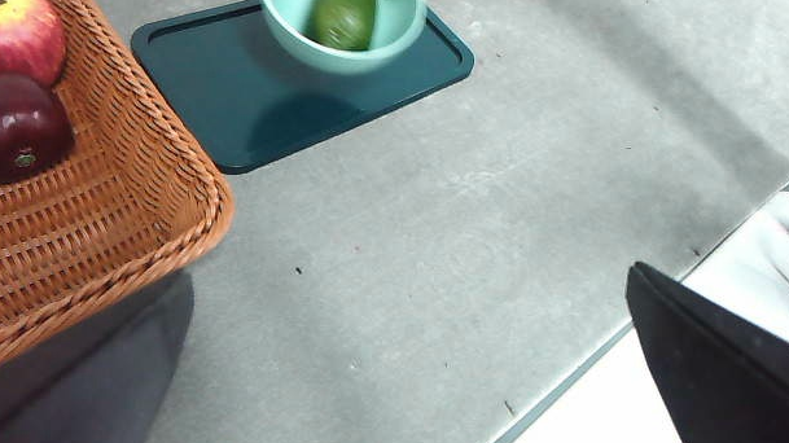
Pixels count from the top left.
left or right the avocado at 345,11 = left
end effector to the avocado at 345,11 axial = 357 millimetres
